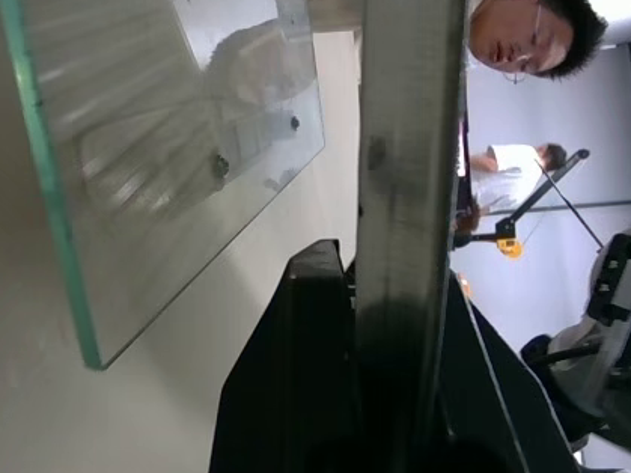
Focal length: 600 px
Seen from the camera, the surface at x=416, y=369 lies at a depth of 2.4 in.
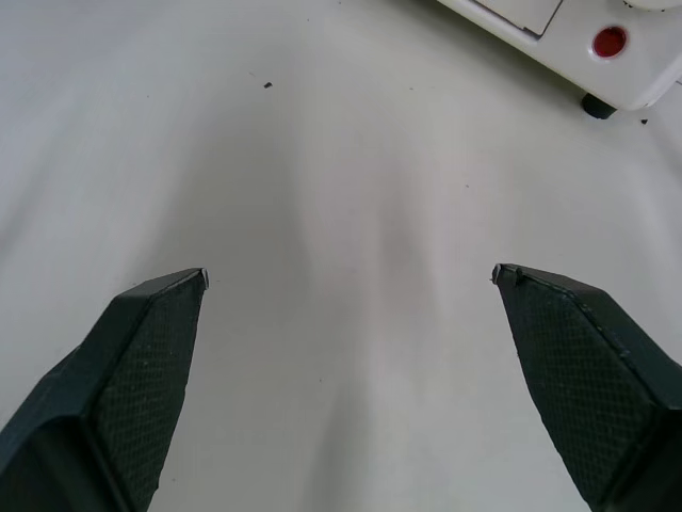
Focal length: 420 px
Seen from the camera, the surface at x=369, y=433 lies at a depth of 5.0 in.
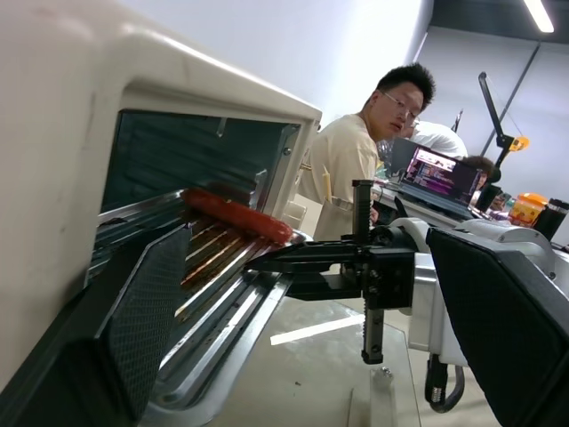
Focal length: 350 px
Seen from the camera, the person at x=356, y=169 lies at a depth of 45.2 in.
